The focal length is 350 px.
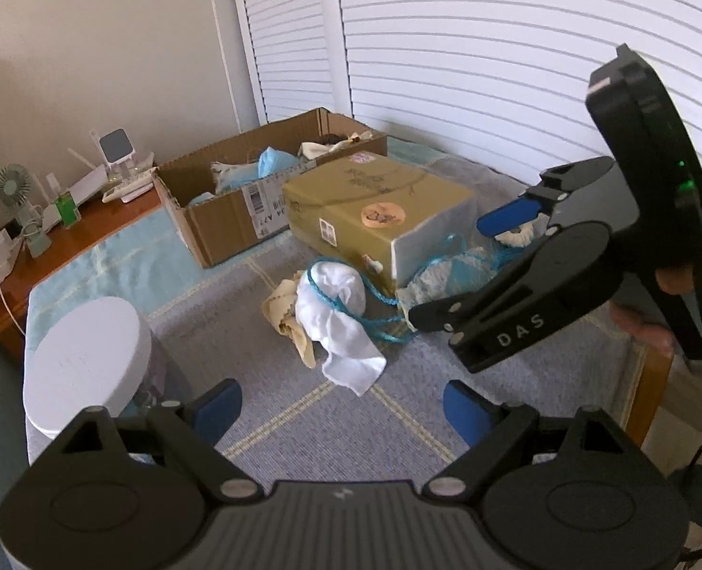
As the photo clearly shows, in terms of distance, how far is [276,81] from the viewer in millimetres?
782

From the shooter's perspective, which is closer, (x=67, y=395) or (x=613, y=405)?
(x=67, y=395)

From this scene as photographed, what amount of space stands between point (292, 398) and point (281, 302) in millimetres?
64

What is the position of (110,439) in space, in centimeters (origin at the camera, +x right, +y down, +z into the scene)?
(-5.8, 3.7, 6.5)

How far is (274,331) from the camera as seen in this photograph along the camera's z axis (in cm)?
24.8

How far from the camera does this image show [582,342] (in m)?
0.21

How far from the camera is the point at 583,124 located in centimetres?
29.2

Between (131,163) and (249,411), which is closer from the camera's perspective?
(249,411)

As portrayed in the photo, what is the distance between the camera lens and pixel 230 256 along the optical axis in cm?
31.8

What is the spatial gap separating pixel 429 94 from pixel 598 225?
395 mm

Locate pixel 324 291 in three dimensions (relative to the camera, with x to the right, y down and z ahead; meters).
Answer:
(-0.017, 0.004, 0.221)

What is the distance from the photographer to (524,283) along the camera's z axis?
13.9cm

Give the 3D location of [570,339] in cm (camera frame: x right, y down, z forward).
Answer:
(15.4, 3.6, 21.1)

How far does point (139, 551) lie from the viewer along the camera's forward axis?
1.44 inches

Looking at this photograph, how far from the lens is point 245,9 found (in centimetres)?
69.7

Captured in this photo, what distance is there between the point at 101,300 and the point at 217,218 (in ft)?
0.42

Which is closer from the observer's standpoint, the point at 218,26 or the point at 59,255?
the point at 59,255

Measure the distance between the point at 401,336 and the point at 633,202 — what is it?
6.39 inches

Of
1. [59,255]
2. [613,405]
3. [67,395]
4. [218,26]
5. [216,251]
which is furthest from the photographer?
[218,26]

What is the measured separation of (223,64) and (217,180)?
724 millimetres

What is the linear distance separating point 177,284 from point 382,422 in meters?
0.22

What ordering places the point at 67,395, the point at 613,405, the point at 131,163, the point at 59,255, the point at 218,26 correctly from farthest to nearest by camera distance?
the point at 218,26
the point at 131,163
the point at 59,255
the point at 613,405
the point at 67,395

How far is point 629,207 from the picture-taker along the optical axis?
116 millimetres
